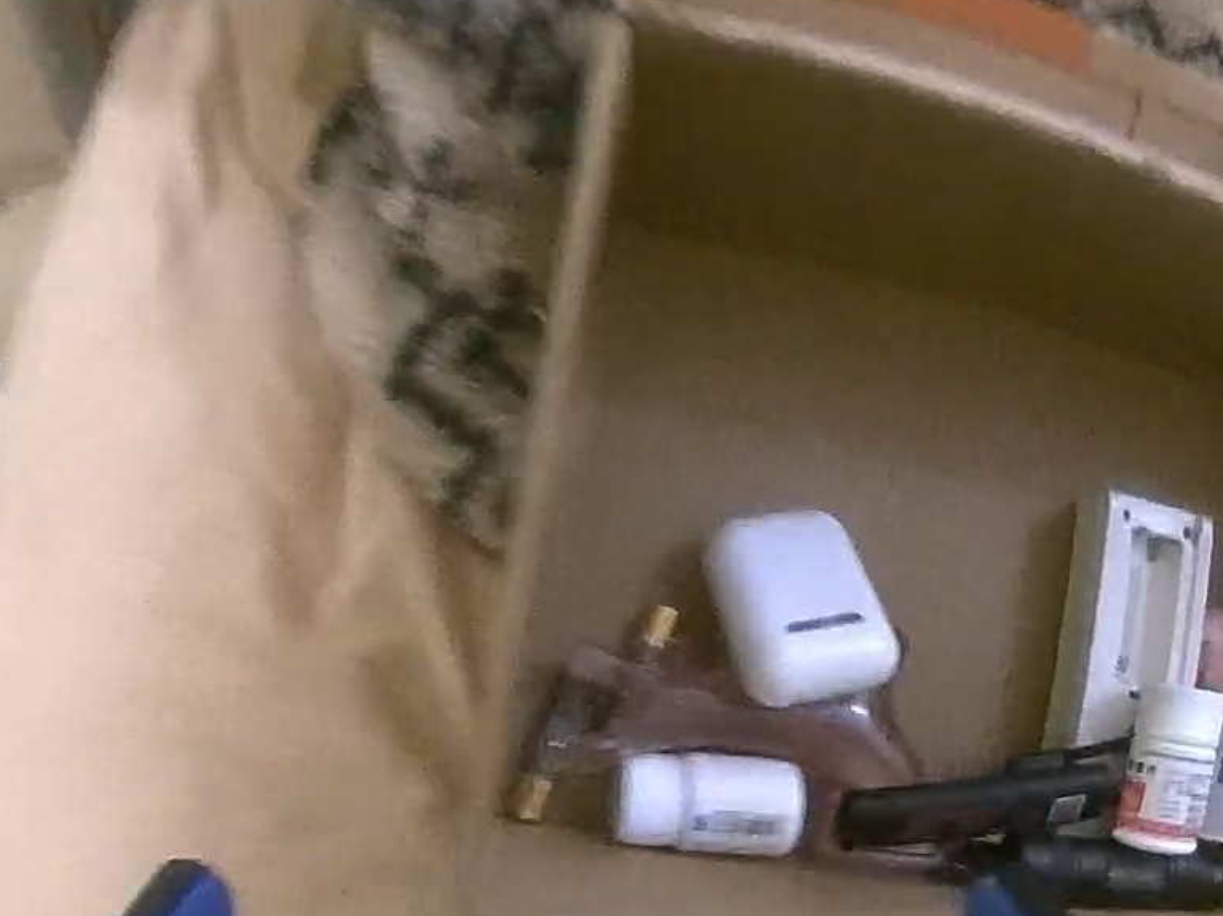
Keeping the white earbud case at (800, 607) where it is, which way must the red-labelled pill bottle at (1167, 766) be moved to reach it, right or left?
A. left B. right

A

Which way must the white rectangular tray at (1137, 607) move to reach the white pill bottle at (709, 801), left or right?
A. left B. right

A

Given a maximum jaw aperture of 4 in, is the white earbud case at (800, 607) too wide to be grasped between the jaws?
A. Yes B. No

B

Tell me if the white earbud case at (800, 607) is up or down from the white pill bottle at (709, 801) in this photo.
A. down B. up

B

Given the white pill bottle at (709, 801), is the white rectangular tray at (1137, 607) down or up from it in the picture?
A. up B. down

A

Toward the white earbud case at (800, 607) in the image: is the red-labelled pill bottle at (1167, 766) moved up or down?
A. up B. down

A

